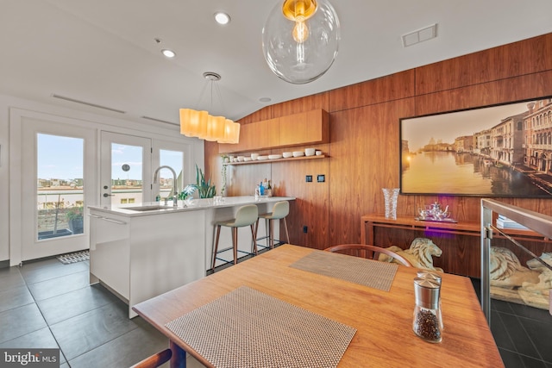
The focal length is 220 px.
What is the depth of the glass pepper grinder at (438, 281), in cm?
68.5
